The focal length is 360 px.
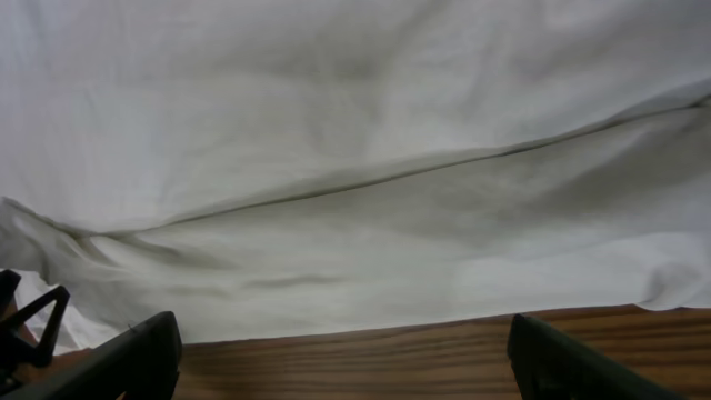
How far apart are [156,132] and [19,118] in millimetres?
141

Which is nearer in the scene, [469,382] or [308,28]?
[308,28]

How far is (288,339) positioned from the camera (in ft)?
0.898

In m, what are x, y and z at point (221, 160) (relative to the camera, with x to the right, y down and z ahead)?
(-0.075, -0.022, 0.207)

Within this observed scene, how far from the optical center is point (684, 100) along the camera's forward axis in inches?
4.46

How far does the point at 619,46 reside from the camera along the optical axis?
4.45 inches

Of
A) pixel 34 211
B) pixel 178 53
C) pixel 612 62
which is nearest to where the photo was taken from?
pixel 612 62

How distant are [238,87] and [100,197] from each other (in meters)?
0.180

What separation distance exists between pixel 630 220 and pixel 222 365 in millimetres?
342

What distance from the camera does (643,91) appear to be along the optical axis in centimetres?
11.6

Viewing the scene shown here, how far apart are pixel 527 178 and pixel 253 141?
0.133 metres

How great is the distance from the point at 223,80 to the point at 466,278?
0.156 meters

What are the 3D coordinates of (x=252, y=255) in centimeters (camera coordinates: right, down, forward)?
(-6.6, 3.7, 23.9)

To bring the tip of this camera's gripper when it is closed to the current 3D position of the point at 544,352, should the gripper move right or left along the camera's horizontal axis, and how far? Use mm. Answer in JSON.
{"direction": "right", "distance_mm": 43}

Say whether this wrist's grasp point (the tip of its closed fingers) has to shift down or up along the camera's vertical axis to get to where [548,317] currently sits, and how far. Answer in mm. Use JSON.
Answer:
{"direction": "down", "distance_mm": 22}

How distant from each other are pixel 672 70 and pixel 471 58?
61 mm

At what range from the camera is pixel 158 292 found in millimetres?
319

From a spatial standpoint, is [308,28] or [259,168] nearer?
[308,28]

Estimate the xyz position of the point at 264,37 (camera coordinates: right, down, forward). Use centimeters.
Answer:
(-3.9, -7.2, 15.9)

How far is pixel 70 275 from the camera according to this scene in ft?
1.179

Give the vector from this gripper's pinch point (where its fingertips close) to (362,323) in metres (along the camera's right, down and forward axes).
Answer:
(0.007, 0.045, 0.135)

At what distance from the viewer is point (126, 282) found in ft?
1.084

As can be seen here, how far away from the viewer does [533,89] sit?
12.8 centimetres

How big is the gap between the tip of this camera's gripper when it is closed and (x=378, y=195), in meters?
0.091

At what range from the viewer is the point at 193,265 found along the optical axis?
0.274 m

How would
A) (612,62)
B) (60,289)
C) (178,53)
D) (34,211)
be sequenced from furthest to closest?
(60,289) > (34,211) > (178,53) > (612,62)

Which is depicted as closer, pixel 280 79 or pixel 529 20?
pixel 529 20
